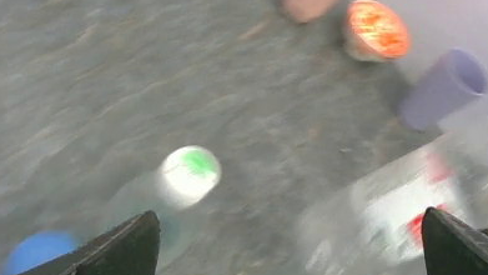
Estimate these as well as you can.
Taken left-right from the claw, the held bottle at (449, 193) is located 4 inches right.
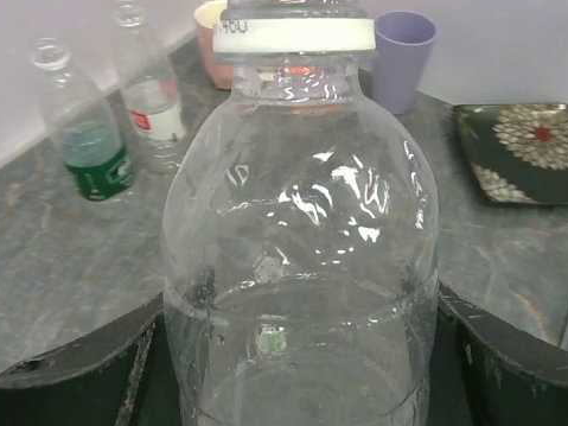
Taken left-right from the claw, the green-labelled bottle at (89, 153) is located 9 inches left.
